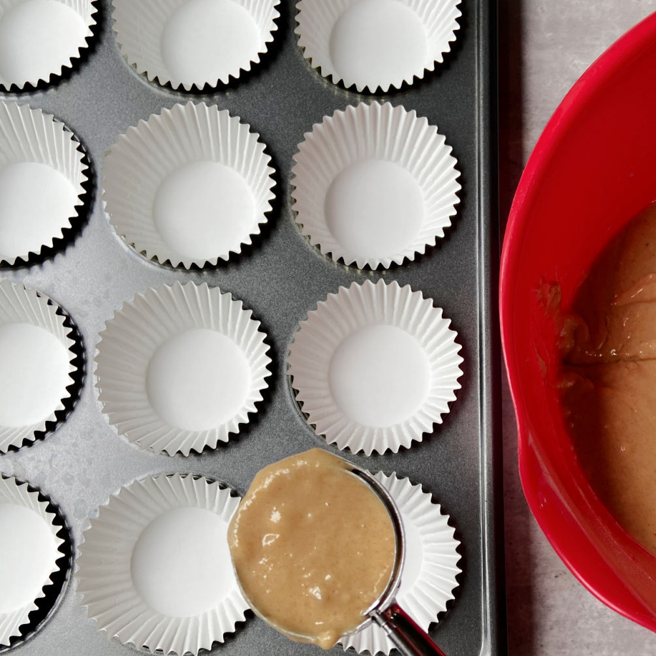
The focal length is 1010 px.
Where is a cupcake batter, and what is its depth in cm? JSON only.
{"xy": [312, 547], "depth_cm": 31.3}
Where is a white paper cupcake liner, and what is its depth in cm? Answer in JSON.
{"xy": [374, 367], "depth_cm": 41.8}
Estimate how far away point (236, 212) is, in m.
0.428
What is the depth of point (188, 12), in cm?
43.8
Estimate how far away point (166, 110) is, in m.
0.414
